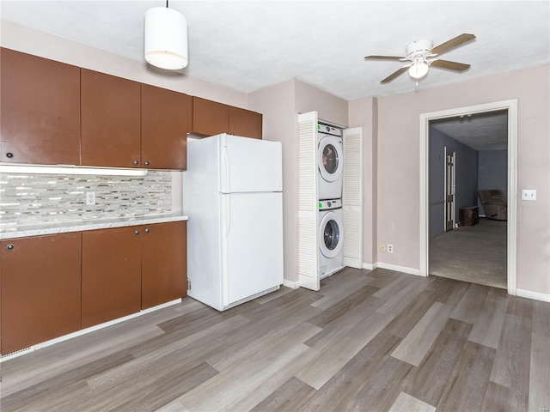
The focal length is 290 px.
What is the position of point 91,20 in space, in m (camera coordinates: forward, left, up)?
(2.16, 1.39, 1.41)

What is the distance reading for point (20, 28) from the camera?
223 centimetres

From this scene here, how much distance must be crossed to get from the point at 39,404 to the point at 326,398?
1637mm

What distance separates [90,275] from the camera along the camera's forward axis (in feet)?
7.64

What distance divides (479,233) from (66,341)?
326 inches

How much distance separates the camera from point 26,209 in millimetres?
2283

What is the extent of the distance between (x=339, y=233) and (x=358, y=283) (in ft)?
2.43

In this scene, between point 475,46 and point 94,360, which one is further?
point 475,46

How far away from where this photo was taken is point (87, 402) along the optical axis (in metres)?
1.63

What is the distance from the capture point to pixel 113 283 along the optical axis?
2.45 meters

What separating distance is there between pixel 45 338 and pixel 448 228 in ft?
27.0

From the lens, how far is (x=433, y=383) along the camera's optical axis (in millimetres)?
1776

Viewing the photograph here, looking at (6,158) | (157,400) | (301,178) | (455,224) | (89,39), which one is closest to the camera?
(157,400)

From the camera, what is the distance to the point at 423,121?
3730 millimetres

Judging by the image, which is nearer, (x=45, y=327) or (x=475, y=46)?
(x=45, y=327)

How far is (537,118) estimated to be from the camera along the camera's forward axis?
9.78 feet

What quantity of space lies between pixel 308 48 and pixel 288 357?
259 centimetres

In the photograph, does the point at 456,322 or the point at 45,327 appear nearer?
the point at 45,327

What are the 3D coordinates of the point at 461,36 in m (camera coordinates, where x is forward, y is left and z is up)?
(1.84, -1.20, 1.10)

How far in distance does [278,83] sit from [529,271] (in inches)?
138

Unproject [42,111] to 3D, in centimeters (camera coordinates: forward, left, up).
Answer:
(209, 170, 70)

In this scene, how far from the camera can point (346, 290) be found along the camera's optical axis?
3.33 metres

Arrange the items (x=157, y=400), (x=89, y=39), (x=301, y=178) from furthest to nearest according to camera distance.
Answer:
(x=301, y=178), (x=89, y=39), (x=157, y=400)
